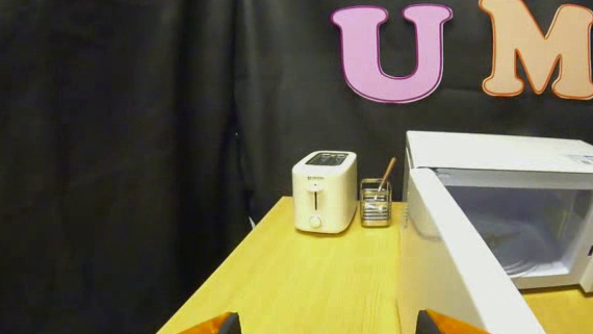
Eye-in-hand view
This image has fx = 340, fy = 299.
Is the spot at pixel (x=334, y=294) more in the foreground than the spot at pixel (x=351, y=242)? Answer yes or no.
yes
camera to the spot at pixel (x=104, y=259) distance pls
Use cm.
approx. 53.7 cm
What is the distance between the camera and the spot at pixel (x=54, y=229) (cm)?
approx. 44.6 cm
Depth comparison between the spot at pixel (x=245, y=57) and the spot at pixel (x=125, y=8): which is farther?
the spot at pixel (x=245, y=57)
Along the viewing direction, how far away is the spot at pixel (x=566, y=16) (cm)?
approx. 55.5 cm
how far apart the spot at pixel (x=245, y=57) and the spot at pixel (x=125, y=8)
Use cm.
approx. 39.6 cm
